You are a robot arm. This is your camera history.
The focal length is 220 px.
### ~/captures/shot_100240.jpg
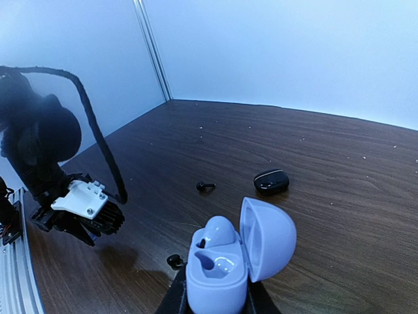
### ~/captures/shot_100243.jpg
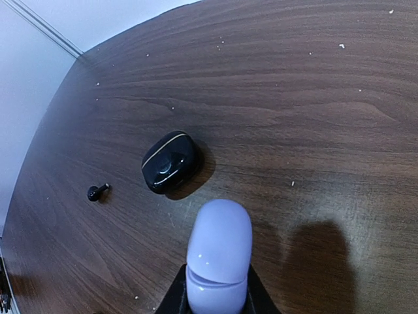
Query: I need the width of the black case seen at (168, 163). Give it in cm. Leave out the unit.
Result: 5.2
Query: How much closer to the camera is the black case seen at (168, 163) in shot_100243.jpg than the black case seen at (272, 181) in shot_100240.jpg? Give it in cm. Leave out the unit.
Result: 15.1
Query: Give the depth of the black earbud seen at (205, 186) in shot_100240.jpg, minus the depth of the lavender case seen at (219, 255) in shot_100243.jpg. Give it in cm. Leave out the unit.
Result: 31.3
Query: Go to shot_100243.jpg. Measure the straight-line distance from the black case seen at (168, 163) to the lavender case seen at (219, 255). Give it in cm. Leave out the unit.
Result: 11.5
